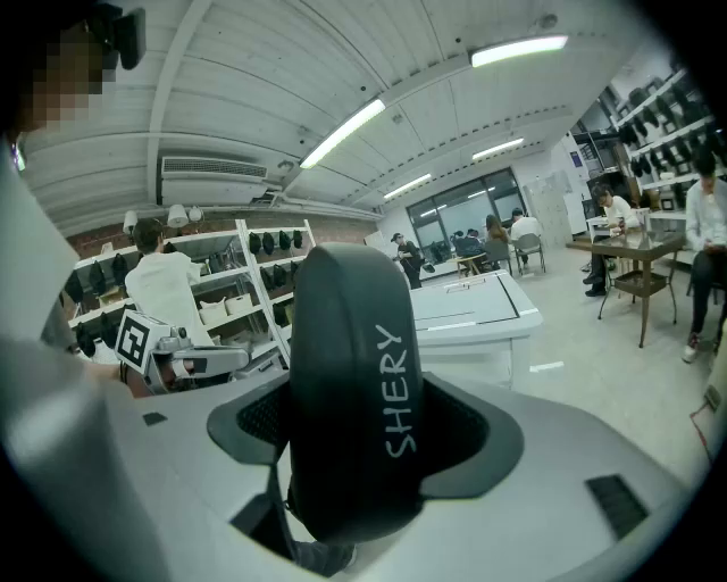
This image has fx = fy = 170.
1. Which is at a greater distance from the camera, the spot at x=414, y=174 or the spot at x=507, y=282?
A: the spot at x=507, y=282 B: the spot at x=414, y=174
B
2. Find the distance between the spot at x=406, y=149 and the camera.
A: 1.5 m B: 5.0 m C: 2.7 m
C
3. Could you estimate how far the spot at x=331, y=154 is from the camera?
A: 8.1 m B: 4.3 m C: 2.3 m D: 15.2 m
C
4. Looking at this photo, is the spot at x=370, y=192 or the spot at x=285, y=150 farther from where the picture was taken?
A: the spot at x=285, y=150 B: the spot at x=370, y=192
B
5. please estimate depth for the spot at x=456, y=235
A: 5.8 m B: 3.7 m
B
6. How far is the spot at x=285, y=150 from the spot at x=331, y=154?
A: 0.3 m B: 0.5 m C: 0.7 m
C
